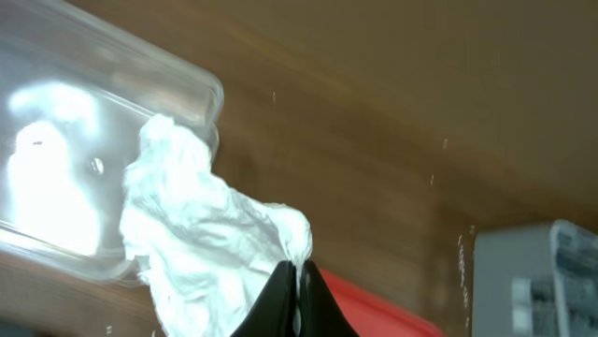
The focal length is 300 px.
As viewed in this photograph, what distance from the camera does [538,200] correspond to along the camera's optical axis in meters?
0.50

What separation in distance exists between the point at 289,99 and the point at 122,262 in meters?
0.28

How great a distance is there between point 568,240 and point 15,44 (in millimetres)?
662

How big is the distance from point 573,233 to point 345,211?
270 mm

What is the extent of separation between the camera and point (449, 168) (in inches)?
18.41

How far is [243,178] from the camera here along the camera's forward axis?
35.7 centimetres

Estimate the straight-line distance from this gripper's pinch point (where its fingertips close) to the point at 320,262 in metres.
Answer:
0.27

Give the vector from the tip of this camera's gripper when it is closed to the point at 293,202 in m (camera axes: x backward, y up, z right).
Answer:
(-0.271, -0.006, -0.005)

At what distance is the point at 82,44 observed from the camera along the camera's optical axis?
35.1 cm

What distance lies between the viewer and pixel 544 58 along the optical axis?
0.34m

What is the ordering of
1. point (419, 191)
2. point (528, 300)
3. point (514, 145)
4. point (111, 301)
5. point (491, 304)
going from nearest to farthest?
point (111, 301), point (528, 300), point (491, 304), point (419, 191), point (514, 145)

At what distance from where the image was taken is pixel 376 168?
423 millimetres

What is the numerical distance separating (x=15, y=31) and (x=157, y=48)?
13.9cm

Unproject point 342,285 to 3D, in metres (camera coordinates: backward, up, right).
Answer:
(-0.338, -0.130, 0.048)

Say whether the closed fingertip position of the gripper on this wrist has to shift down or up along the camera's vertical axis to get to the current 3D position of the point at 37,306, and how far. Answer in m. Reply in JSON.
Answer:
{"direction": "down", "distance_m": 0.083}

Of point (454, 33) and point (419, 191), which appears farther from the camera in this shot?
point (419, 191)

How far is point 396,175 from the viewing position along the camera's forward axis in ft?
1.41

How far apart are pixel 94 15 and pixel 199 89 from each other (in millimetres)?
158

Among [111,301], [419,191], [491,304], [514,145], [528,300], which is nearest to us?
[111,301]

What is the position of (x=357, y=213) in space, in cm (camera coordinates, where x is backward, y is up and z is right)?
(-38.7, -5.7, 7.4)

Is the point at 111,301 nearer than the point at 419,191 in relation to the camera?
Yes

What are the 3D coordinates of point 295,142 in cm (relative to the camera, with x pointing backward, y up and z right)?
(-39.7, 3.4, -0.5)

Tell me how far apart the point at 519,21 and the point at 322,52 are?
232mm

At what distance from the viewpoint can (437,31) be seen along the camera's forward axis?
1.164 feet

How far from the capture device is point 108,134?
320 mm

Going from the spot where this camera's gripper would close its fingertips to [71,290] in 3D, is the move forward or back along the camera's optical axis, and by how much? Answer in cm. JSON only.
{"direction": "forward", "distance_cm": 17.1}

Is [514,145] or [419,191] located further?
[514,145]
